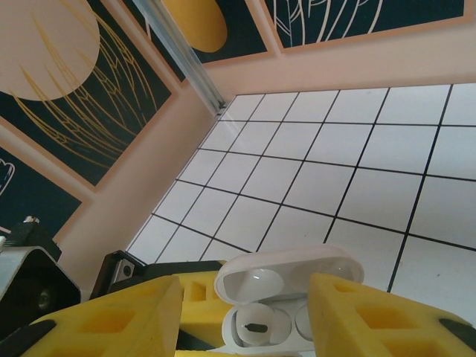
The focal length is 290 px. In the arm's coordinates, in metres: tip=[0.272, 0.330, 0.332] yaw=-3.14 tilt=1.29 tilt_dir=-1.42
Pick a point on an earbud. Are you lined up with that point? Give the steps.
Earbud: at (262, 325)
Spot straight below the gripper: (285, 325)
Error right in the image ≈ -0.009 m
Error up in the image ≈ 0.001 m
Image right, in the arm's axes = (cos(yaw), sin(yaw)) = (cos(-3.14), sin(-3.14)) = (-1.000, -0.002)
Image up, in the arm's axes = (-sin(yaw), cos(yaw)) = (0.002, -1.000)
Move = error right × image right + error up × image up = -0.009 × (-1.000, -0.002) + 0.001 × (0.002, -1.000) = (0.009, -0.001) m
Goal = tip + move = (0.272, 0.330) + (0.009, -0.001) = (0.281, 0.329) m
Length of the move = √(0.009² + (-0.001)²) = 0.009 m
Lined up (within 0.02 m)? 0.009 < 0.02, so yes
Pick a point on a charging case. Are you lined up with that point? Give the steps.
Charging case: at (271, 279)
Spot straight below the gripper: (285, 325)
Error right in the image ≈ 0.000 m
Error up in the image ≈ 0.015 m
Image right, in the arm's axes = (cos(yaw), sin(yaw)) = (cos(-3.14), sin(-3.14)) = (-1.000, -0.002)
Image up, in the arm's axes = (-sin(yaw), cos(yaw)) = (0.002, -1.000)
Move = error right × image right + error up × image up = 0.000 × (-1.000, -0.002) + 0.015 × (0.002, -1.000) = (0.000, -0.015) m
Goal = tip + move = (0.272, 0.330) + (0.000, -0.015) = (0.272, 0.315) m
Length of the move = √(0.000² + (-0.015)²) = 0.015 m
Lined up (within 0.02 m)? 0.015 < 0.02, so yes
